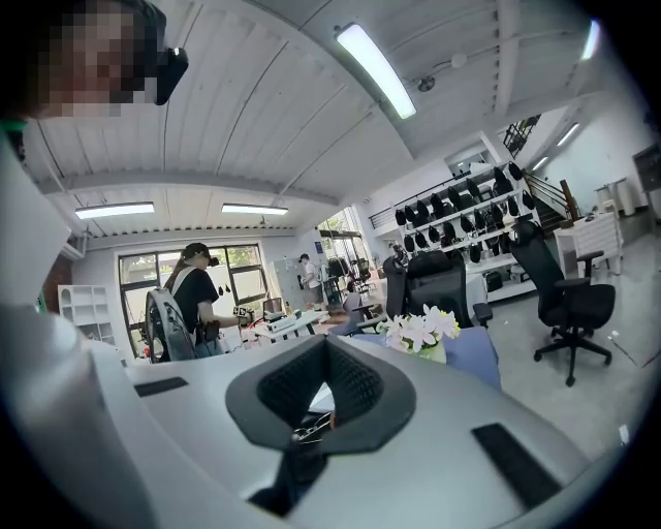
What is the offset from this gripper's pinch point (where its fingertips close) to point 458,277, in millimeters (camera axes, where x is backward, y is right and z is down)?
(-851, 960, 71)

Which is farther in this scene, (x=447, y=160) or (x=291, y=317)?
(x=447, y=160)

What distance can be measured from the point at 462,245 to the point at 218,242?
4.99 metres

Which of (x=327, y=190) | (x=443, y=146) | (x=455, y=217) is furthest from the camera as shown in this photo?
(x=327, y=190)

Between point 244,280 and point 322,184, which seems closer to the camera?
point 322,184

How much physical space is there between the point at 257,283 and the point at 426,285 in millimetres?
4140

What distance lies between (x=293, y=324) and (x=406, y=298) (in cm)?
110.5

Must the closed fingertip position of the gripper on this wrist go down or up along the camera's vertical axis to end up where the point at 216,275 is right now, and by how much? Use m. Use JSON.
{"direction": "down", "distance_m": 0.321}

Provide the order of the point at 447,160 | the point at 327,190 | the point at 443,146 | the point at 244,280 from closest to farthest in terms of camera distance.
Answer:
the point at 443,146
the point at 327,190
the point at 244,280
the point at 447,160

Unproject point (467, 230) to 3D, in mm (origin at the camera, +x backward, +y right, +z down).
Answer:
(-1712, 1900, -408)

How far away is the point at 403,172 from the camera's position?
2669 millimetres

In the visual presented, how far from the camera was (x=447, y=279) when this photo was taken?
1.01 metres

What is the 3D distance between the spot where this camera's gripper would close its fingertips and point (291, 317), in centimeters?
159.1

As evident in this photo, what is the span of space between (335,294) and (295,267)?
5.286ft

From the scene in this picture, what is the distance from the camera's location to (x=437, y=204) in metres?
1.95

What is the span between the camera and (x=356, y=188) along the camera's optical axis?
3.34 m

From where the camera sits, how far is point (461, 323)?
2.815ft

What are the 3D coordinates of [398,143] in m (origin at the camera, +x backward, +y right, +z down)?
(-1.972, 1.076, -1.828)

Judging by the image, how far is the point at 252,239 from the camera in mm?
4110

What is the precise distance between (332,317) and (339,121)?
368.3cm

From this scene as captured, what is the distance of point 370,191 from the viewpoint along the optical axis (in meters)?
3.21

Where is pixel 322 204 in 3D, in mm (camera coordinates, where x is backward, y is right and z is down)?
(-3325, -136, -1249)

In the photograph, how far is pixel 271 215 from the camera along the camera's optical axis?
3.57m

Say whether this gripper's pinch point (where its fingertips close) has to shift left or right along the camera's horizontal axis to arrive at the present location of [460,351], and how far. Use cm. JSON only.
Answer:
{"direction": "right", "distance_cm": 41.6}

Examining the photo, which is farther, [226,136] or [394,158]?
[394,158]

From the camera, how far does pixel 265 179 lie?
231.6cm

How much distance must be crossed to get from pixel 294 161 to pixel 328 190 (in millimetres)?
1236
